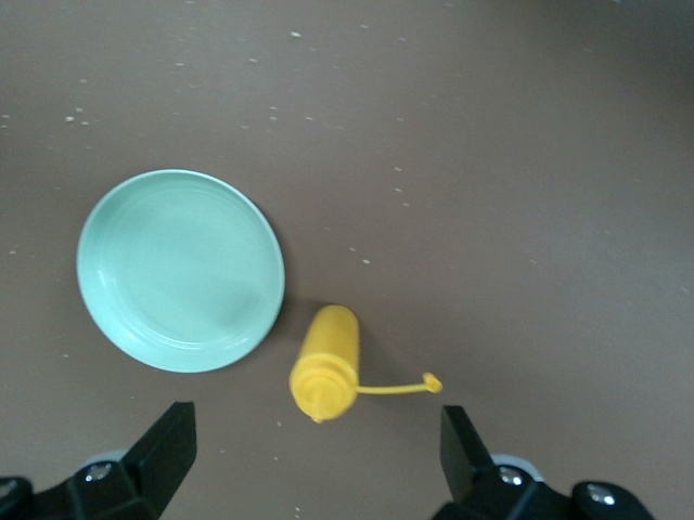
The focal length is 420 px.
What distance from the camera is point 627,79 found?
0.389 m

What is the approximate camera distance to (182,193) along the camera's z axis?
40.1 centimetres

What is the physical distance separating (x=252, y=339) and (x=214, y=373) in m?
0.068

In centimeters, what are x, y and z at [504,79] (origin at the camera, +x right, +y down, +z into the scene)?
(14.5, -17.1, 39.0)

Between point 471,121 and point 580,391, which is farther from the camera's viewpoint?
point 580,391

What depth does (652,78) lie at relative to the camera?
389 mm

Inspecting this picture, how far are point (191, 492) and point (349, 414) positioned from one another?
204 mm

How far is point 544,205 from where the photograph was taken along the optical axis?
0.409m

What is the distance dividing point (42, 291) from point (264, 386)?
249 mm

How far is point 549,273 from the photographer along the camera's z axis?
42.0 centimetres

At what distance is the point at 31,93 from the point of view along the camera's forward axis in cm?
39.8

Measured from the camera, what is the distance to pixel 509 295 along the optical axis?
0.424 metres

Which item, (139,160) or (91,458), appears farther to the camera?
(91,458)

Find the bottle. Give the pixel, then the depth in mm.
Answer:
(325, 362), 293 mm

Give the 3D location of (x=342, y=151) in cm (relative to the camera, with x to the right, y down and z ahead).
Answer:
(-0.7, -10.6, 40.3)

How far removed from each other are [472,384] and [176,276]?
1.064 ft

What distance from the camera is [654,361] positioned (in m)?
0.434

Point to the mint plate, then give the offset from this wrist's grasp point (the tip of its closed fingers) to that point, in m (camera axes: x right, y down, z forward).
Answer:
(180, 269), offset (-0.158, -0.052, 0.255)
